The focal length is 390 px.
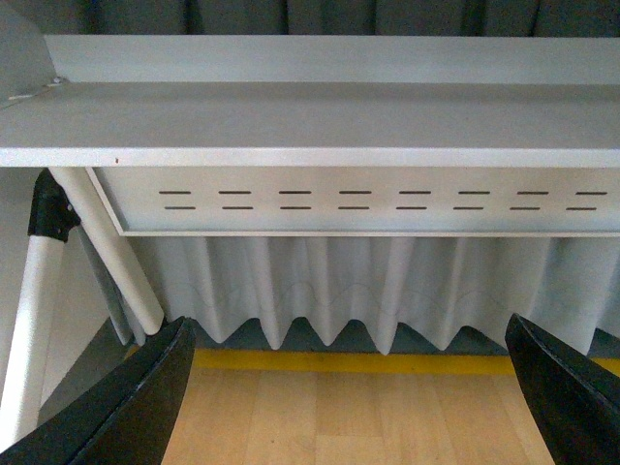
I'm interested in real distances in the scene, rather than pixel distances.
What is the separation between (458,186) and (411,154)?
0.681 feet

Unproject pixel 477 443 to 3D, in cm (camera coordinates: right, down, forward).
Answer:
(28.8, 35.3, 65.9)

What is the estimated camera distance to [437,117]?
0.444m

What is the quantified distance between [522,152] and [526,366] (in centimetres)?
34.2

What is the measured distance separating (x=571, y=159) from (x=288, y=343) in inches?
24.91

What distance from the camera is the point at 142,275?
2.151 ft

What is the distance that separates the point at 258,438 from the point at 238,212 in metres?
0.400

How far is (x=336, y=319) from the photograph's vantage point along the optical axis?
0.773 m

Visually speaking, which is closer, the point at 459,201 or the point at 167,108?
the point at 167,108

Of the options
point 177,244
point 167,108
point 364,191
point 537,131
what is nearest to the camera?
point 537,131

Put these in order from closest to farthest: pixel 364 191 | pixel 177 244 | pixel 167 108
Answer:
pixel 167 108 < pixel 364 191 < pixel 177 244

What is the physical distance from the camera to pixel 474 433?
0.675 meters

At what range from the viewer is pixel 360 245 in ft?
2.274

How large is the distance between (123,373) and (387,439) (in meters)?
0.694

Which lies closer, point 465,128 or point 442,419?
point 465,128

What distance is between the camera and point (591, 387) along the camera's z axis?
0.072 metres

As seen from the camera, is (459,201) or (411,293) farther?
(411,293)

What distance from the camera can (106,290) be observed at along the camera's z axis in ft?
2.315

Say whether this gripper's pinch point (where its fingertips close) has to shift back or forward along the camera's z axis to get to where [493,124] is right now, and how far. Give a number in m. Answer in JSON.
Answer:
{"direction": "forward", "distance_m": 0.321}

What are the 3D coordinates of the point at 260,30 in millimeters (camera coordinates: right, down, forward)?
(-64, -267, 494)

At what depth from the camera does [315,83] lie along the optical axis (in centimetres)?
49.4

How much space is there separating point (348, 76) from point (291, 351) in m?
0.585

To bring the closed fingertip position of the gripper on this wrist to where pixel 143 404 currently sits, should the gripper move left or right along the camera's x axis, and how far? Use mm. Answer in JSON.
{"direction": "left", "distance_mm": 41}

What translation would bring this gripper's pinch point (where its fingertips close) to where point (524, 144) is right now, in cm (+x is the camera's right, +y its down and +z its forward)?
(20.4, -11.4, 27.8)

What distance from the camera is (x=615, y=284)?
26.14 inches

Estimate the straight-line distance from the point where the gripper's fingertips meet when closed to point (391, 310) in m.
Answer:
0.639

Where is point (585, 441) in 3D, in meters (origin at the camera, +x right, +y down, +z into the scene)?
(0.053, 0.039, 0.074)
